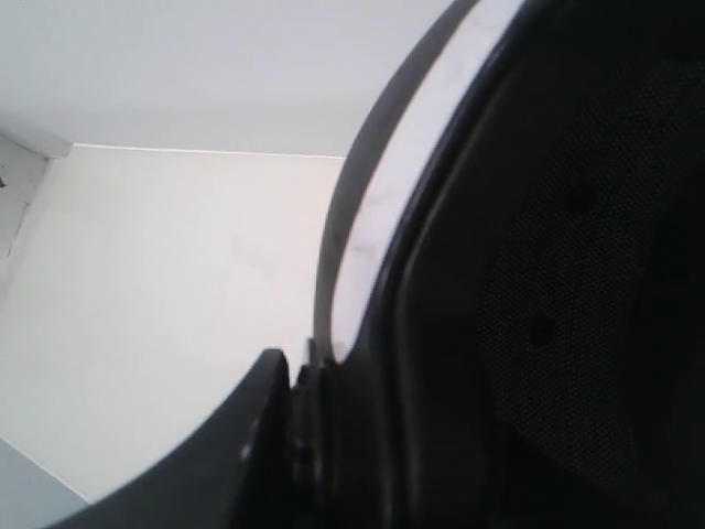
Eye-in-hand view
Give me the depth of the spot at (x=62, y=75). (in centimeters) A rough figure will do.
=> 123 centimeters
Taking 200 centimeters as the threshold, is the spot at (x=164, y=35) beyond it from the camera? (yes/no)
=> no
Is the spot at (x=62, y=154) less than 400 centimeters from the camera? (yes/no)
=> yes
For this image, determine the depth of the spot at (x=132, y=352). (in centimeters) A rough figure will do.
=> 137 centimeters
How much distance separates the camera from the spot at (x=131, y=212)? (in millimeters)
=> 1571 millimeters
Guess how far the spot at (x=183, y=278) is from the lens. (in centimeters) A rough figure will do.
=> 135 centimeters
